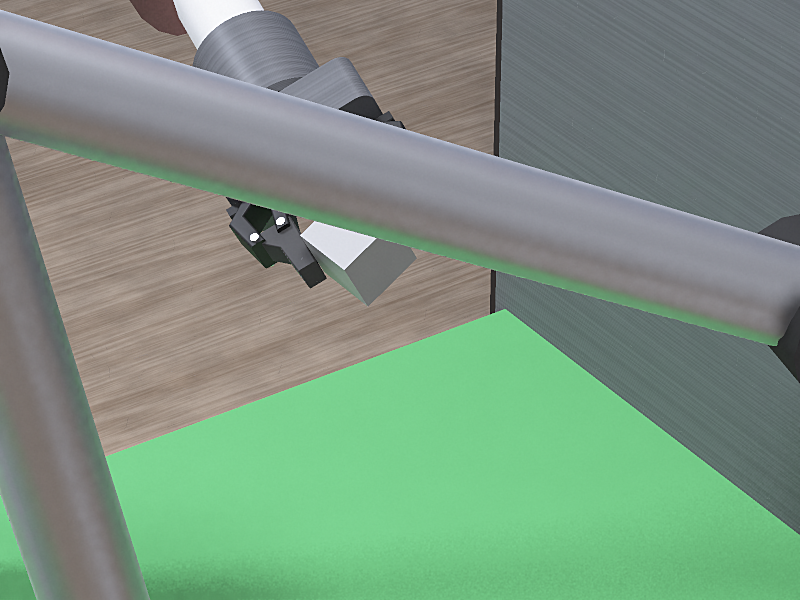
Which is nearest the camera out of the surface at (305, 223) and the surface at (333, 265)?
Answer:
The surface at (333, 265) is the nearer one.
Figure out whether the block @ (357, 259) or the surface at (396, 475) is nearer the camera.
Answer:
The block @ (357, 259) is nearer the lens.
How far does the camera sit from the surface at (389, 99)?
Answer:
The surface at (389, 99) sits about 3.92 metres away.
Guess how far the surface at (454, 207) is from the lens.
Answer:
About 1.19 metres.
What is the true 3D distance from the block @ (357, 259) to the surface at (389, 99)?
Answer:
Straight line: 2.61 metres.
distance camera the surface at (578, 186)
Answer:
The surface at (578, 186) sits about 1.23 metres away.
